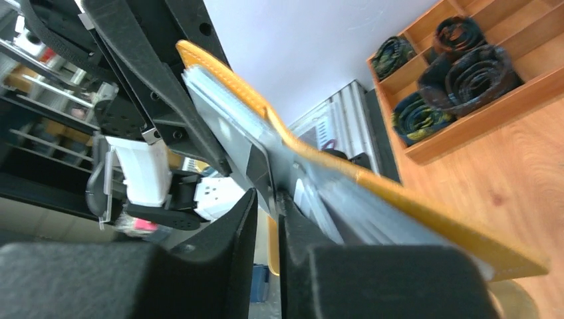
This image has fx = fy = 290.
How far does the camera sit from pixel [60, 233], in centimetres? I'd estimate 360.6 cm.
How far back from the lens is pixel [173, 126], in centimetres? About 18.7 cm.
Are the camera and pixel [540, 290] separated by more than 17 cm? yes
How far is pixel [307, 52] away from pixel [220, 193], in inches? Somewhere around 14.3 in.
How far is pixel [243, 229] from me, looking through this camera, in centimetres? The depth is 9.2 cm.
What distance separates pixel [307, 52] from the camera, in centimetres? 62.3 cm or so.
